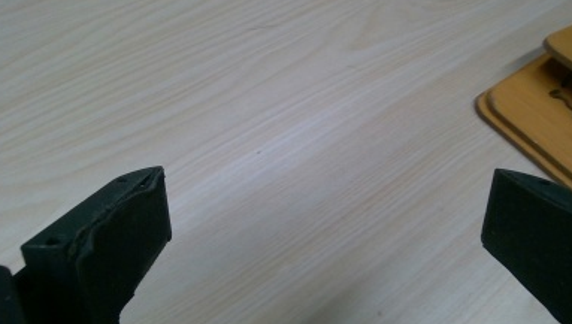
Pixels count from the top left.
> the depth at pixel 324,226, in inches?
around 6.5 in
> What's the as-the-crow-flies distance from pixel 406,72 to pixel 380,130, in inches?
around 2.2 in
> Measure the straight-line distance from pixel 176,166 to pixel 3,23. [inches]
around 7.3 in
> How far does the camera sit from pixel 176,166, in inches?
around 7.1 in
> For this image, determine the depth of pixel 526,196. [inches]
around 2.8 in
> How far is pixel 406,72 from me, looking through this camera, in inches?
around 8.6 in
